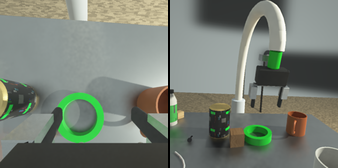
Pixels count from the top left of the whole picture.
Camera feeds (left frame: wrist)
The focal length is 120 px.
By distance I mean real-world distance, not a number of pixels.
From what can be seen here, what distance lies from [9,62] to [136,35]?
0.324 metres

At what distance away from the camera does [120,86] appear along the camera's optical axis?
0.913 ft

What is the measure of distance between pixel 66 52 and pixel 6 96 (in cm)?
16.8

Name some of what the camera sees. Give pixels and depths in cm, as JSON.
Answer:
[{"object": "mug", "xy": [151, 101], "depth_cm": 21.3}, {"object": "can", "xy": [15, 99], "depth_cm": 19.4}]

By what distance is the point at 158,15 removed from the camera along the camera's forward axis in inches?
51.19

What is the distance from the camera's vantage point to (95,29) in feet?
0.976

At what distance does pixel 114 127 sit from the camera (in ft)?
0.877

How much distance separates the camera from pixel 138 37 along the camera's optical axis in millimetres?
292

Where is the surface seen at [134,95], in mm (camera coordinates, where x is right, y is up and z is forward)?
(119, -27, 275)

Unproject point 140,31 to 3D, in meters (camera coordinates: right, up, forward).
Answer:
(0.142, 0.133, 0.294)

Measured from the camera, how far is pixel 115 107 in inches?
10.74

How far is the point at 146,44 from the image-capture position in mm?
289

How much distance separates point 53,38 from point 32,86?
130 mm

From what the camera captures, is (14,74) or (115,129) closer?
(115,129)

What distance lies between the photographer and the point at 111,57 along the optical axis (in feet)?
0.943

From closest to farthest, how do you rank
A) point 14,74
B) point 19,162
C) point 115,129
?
1. point 19,162
2. point 115,129
3. point 14,74

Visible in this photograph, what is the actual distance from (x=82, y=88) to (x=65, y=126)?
93 millimetres
